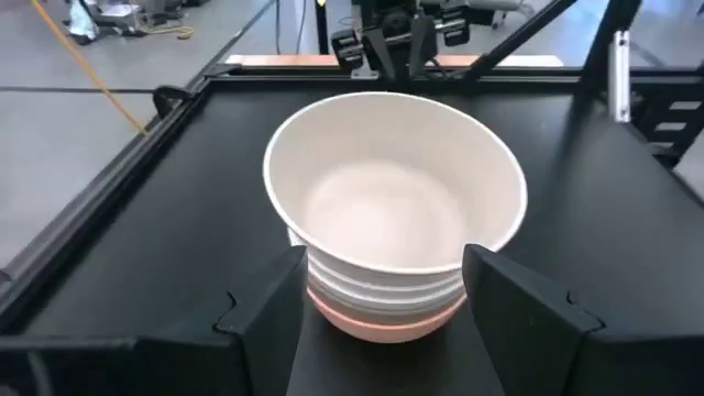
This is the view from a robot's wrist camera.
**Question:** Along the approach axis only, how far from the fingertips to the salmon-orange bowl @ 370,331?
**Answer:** roughly 10.5 centimetres

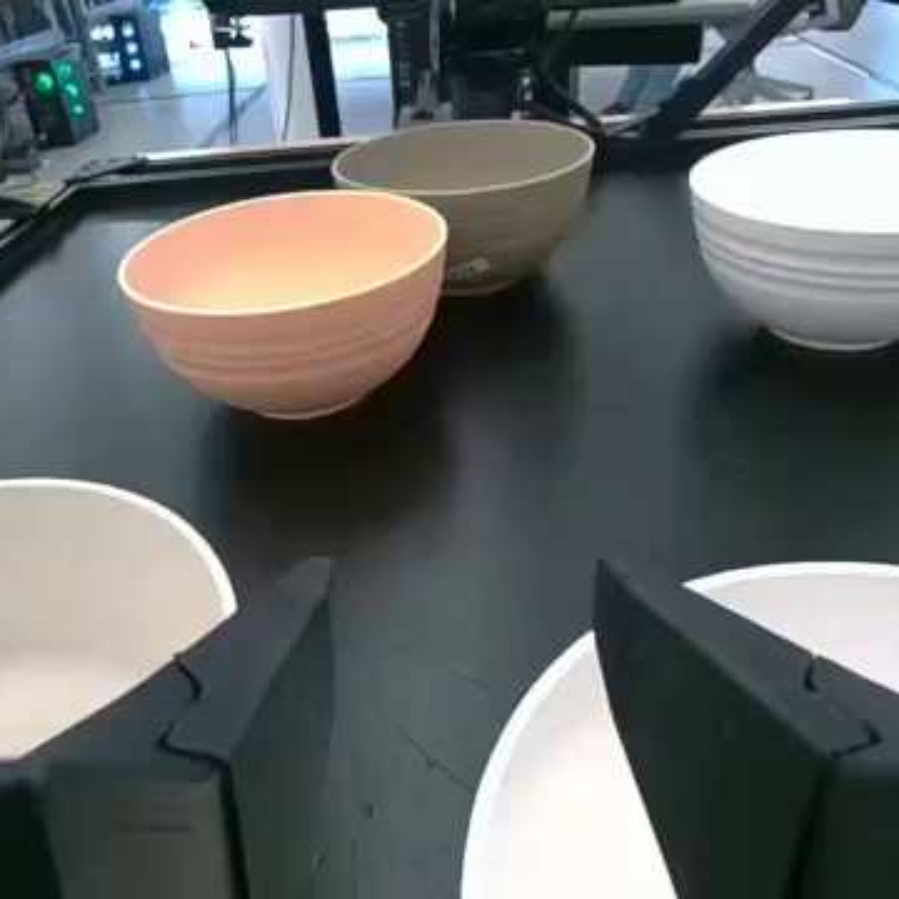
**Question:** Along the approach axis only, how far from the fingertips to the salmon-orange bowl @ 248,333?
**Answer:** roughly 21.6 centimetres

